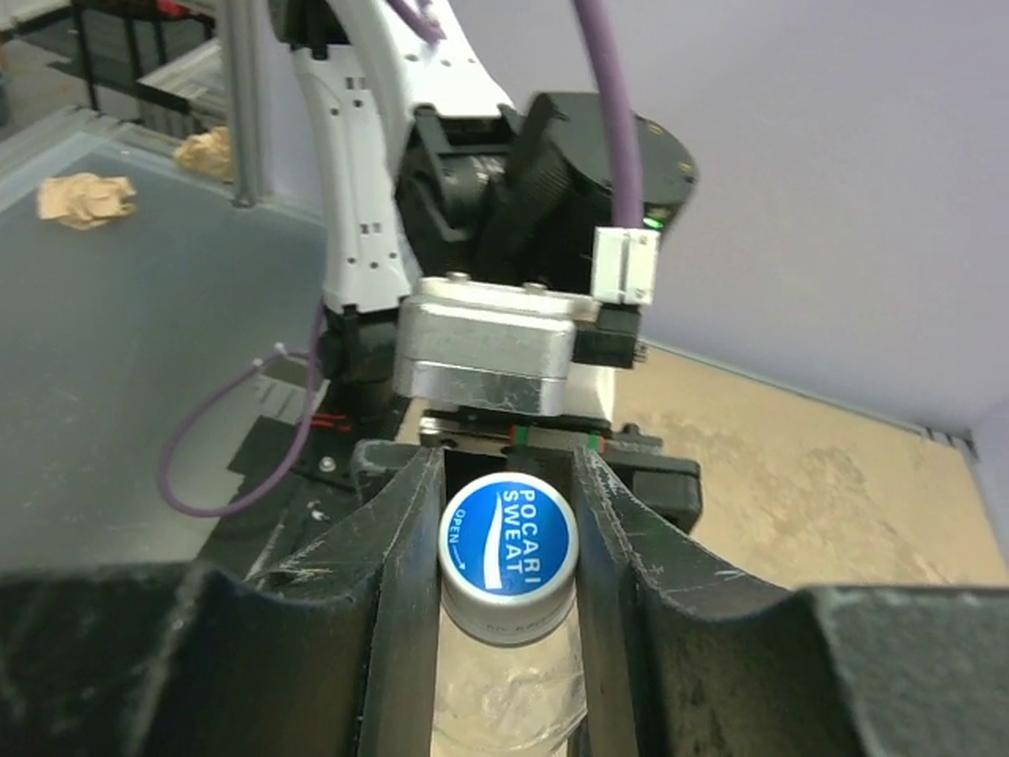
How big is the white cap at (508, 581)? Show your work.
Real size ≈ 3.2 cm
Edge pixels: (508, 472), (508, 644)
Size in pixels = 644 − 472 = 172 px
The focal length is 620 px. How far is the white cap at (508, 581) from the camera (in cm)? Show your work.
Distance from the camera = focal length × real size / size in pixels = 620 × 3.2 / 172 = 11.5 cm
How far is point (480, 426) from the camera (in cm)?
20.0
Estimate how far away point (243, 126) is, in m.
0.735
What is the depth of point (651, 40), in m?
0.608
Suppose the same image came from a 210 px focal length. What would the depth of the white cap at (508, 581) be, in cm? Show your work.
Distance from the camera = focal length × real size / size in pixels = 210 × 3.2 / 172 = 3.9 cm
